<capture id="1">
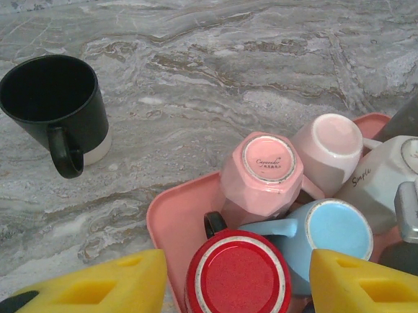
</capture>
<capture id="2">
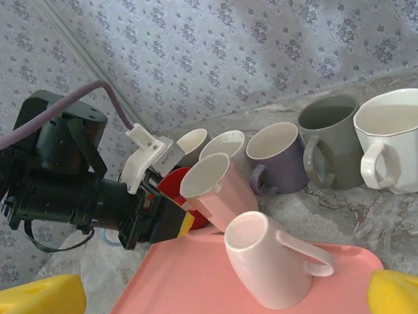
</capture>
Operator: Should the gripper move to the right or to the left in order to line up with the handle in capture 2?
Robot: Right.
